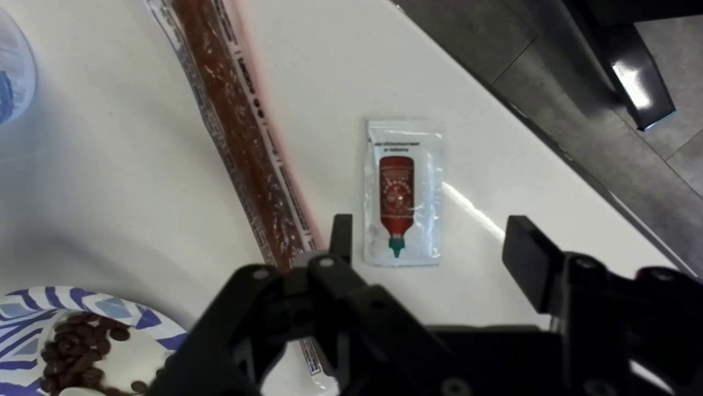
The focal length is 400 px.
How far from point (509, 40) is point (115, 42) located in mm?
934

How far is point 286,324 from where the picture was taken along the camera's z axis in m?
0.115

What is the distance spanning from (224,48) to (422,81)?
85 millimetres

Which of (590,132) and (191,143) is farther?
(590,132)

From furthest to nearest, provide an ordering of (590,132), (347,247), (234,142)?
(590,132) → (234,142) → (347,247)

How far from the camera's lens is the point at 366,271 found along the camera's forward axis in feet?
0.687

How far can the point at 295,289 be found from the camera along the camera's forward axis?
0.384 ft

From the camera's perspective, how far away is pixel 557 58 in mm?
935

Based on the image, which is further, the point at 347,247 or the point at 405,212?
the point at 405,212

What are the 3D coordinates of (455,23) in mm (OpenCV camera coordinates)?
(234, -406, 932)

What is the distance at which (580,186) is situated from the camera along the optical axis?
18.5cm

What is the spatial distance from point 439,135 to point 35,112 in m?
0.192

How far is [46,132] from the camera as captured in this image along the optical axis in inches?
7.79

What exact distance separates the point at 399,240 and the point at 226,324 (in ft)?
0.377

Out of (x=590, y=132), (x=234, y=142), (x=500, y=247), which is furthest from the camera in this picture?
(x=590, y=132)

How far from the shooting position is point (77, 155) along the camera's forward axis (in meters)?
0.201

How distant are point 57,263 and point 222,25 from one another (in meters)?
0.164

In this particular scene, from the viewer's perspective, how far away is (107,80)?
186 millimetres

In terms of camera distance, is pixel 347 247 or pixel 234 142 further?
pixel 234 142

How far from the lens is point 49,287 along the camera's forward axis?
186mm

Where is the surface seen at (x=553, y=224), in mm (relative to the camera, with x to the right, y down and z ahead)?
(95, 12, 192)

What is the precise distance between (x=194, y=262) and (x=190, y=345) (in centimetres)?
13.9

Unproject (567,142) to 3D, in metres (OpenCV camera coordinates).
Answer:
(0.527, -0.141, 0.999)
